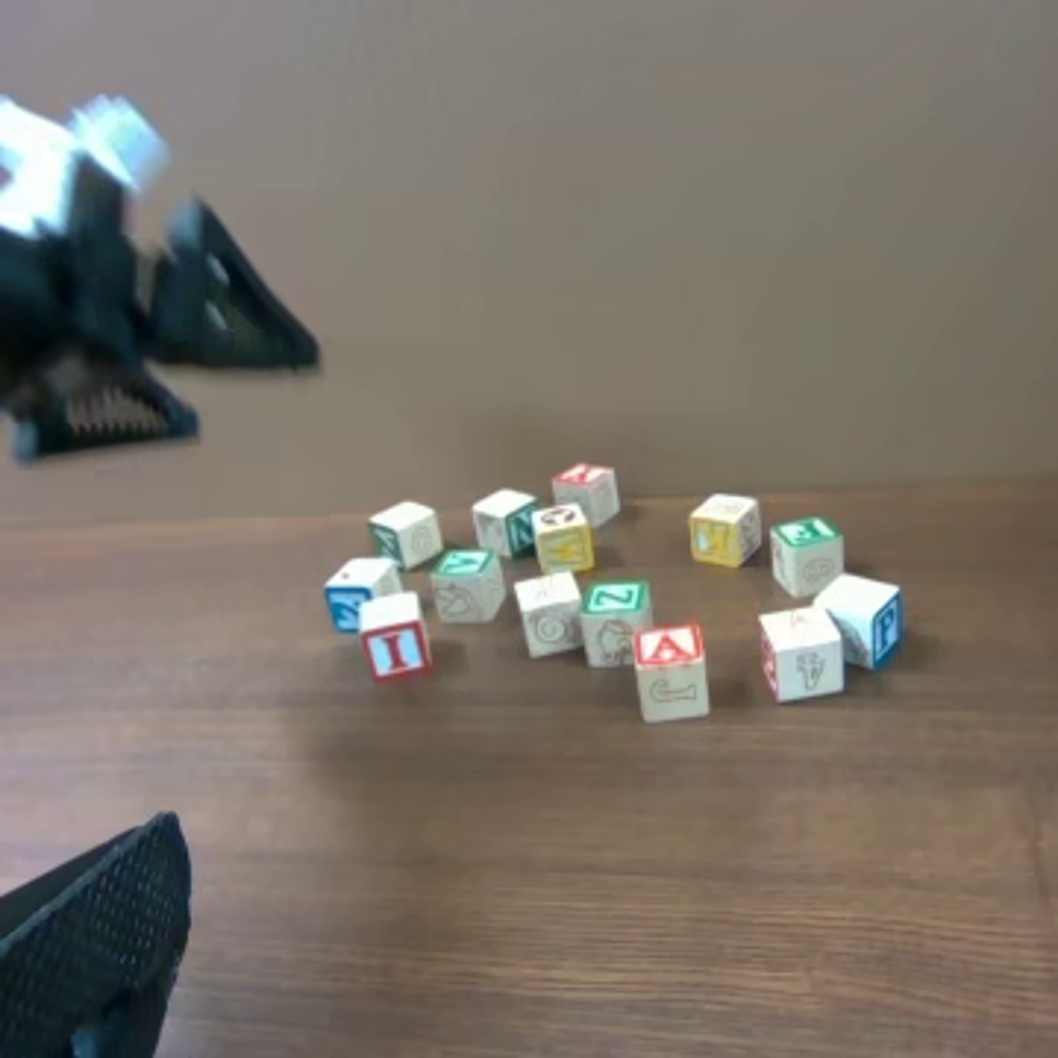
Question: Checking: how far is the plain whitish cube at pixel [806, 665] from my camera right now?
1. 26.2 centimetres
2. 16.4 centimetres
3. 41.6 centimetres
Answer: 3.

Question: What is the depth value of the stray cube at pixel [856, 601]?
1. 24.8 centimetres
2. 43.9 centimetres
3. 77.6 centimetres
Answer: 2.

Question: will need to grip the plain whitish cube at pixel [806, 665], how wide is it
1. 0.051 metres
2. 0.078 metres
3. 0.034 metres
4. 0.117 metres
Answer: 3.

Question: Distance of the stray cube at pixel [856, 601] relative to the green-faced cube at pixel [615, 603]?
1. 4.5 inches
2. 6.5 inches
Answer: 1.

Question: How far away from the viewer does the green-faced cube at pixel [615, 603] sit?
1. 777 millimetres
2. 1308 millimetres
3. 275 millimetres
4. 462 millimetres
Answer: 4.

